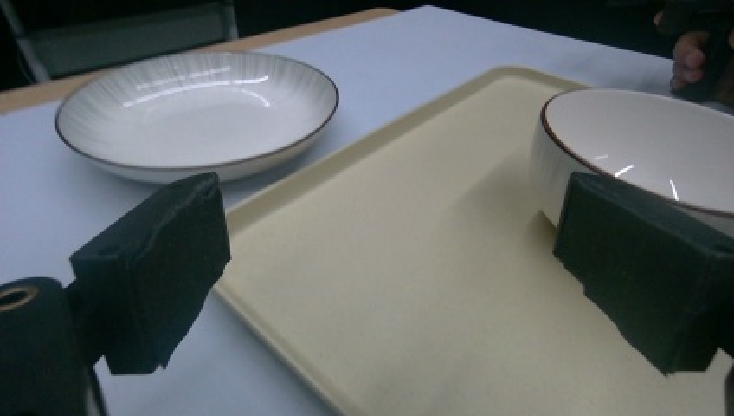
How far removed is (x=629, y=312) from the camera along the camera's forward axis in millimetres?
73

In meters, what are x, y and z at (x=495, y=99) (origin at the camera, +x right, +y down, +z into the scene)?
(0.123, -0.103, 0.357)

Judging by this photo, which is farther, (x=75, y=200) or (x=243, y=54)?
(x=243, y=54)

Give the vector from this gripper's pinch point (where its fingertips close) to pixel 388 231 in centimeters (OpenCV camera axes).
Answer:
(0.7, 1.7, 10.2)

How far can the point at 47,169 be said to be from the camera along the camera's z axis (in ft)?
0.787

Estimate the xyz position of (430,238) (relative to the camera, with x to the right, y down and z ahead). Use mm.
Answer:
(35, 17, 207)

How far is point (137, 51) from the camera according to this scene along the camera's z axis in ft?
5.011

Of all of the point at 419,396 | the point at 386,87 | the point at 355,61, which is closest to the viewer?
the point at 419,396

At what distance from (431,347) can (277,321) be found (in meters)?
0.066

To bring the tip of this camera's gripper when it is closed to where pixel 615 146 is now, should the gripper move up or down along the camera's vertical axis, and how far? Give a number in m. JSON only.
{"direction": "up", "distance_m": 0.032}

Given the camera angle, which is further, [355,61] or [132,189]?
[355,61]

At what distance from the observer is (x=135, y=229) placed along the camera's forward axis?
0.209 feet

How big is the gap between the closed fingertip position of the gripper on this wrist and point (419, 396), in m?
0.084

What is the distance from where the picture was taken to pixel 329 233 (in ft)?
0.674

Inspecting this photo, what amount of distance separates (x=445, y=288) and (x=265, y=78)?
24.3 centimetres

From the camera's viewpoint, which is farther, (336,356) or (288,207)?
(288,207)

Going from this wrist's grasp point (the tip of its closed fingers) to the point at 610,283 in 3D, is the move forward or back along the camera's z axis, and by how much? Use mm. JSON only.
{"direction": "back", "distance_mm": 30}

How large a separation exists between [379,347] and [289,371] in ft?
0.122

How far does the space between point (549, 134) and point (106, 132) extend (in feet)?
0.913

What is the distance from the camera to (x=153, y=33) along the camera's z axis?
1.532 metres

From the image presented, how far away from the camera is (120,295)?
0.058 m

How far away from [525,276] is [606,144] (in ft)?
0.322

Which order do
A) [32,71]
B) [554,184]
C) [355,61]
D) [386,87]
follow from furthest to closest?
[32,71] > [355,61] > [386,87] > [554,184]

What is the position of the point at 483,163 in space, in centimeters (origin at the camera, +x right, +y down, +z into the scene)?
(8.3, -3.2, 26.9)

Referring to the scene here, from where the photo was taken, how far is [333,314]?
0.166 meters

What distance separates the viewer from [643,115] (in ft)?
0.714

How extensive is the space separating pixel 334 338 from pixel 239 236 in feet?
0.259
